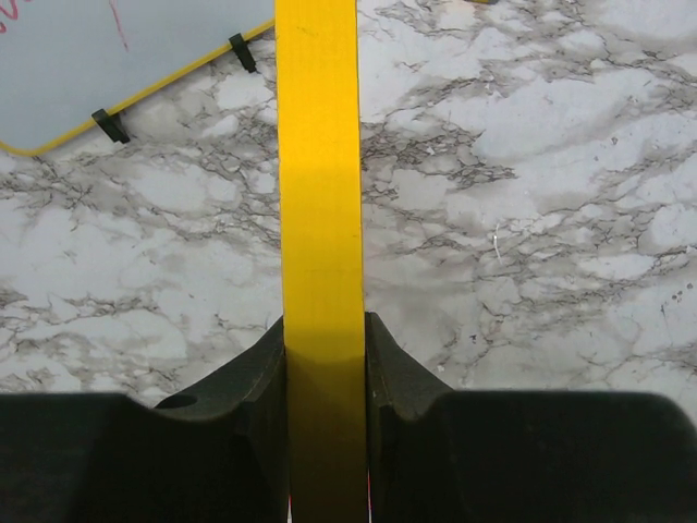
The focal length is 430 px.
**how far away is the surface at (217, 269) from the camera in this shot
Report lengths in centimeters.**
Maybe 44.4 cm.

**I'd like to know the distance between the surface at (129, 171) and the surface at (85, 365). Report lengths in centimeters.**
That's roughly 21.2 cm.

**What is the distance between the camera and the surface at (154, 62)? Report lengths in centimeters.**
About 40.0 cm.

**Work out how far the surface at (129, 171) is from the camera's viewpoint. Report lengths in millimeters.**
Looks like 443 mm.

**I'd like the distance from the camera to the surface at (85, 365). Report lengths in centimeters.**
45.2 cm.

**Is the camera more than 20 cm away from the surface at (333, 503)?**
no

